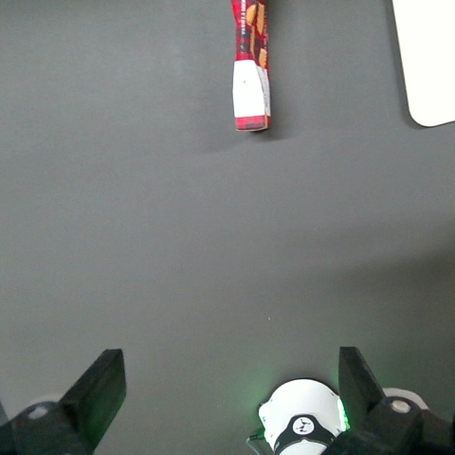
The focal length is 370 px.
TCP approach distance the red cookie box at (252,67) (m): 0.380
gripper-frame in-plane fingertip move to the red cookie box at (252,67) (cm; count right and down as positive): [1.0, -21.8]
